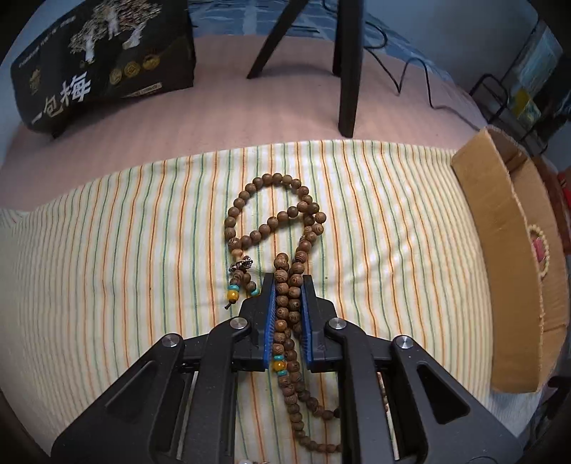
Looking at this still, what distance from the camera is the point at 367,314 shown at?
0.381 feet

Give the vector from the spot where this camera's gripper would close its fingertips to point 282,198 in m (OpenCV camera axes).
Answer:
(-0.002, -0.052, 0.007)

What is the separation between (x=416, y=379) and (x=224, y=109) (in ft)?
0.713

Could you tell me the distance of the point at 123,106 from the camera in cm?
16.2

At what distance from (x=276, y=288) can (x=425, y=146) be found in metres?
0.210

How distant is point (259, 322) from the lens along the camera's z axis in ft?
0.263

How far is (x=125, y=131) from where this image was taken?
0.150 meters

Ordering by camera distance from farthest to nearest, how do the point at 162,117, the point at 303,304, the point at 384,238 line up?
the point at 162,117
the point at 384,238
the point at 303,304

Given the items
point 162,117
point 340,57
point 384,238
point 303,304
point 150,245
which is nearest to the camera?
point 303,304

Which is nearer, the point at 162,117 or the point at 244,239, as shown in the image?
the point at 244,239

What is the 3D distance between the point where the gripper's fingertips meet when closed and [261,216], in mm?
43

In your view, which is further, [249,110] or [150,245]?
[249,110]

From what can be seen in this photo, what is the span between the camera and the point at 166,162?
0.135 metres

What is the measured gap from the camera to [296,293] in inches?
4.38

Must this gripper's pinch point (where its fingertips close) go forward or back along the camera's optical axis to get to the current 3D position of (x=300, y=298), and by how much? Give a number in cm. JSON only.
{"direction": "back", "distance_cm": 2.0}

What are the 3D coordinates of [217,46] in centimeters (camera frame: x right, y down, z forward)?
(-10.1, -26.2, 23.2)

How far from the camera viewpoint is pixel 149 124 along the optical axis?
0.155m

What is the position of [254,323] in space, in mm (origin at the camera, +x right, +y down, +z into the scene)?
(-12, 38, 80)

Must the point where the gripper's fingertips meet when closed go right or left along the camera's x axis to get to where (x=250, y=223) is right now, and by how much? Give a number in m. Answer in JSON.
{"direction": "left", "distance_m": 0.021}

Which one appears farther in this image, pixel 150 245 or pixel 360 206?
pixel 360 206

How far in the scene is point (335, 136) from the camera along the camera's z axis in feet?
0.577

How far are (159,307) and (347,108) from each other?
20.4 centimetres

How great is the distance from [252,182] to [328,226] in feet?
0.180

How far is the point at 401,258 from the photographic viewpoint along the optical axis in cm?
13.2

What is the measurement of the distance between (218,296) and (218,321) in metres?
0.014

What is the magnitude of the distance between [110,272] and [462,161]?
1.022ft

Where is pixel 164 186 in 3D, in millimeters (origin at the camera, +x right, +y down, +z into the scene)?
(-82, -26, 130)
